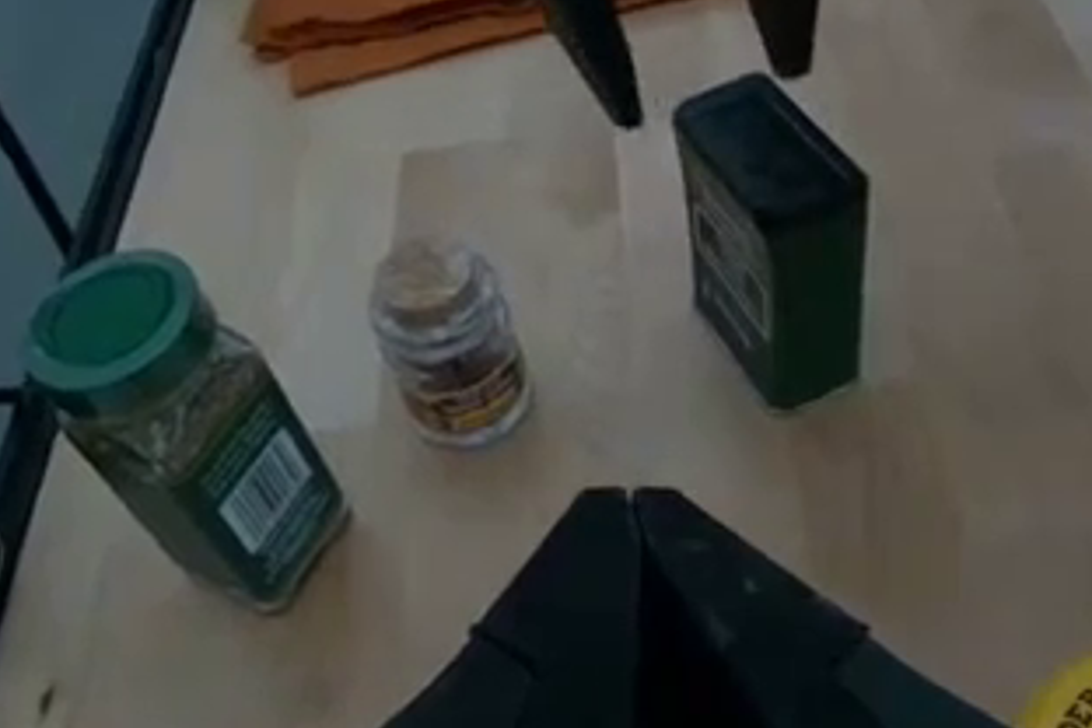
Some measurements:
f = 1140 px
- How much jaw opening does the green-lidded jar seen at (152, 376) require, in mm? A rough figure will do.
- 50 millimeters
